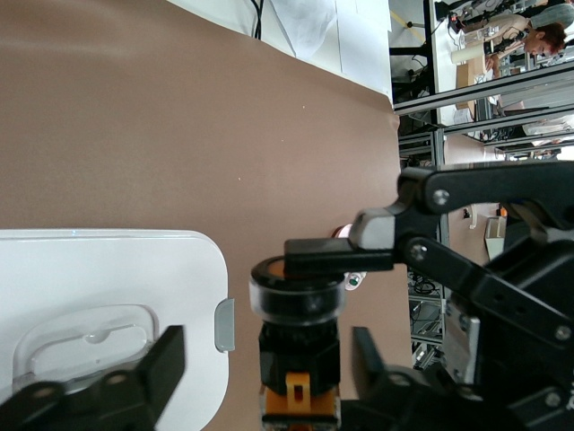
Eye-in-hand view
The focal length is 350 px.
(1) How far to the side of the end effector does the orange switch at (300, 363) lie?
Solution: right by 1.5 cm
